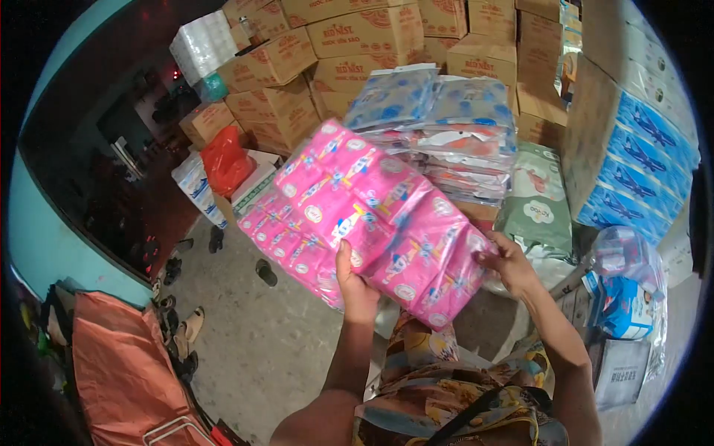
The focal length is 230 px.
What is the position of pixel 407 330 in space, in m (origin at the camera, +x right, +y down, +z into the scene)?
(0.117, 0.271, 0.513)

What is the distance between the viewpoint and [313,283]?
0.517m

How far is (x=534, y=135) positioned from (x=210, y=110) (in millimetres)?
1840

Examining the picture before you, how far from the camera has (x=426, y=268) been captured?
1.086ft

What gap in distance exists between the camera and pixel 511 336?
31.47 inches

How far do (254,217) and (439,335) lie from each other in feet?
1.997

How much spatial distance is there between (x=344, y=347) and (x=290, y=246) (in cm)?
29.1

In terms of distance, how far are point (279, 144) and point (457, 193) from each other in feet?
3.708

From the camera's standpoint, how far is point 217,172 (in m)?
1.138

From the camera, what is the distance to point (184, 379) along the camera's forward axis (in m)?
0.871

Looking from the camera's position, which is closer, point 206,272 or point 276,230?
point 276,230

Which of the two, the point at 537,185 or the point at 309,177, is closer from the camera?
the point at 309,177

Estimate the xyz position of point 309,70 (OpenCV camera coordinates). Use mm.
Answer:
(-286, -841, 1054)

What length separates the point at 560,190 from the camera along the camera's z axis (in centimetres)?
53.4

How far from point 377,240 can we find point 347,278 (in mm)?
74

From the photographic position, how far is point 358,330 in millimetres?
346

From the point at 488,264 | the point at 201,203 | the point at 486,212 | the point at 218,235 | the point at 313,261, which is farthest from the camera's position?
the point at 218,235

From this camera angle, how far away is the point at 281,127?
3.829 ft

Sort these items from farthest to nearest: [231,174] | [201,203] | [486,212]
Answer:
[201,203] > [231,174] > [486,212]

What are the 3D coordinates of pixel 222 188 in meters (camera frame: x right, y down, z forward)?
(-0.800, -0.191, 1.140)

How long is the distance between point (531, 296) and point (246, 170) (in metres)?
1.324

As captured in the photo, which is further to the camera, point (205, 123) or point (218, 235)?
point (218, 235)

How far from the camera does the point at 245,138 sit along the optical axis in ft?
4.945
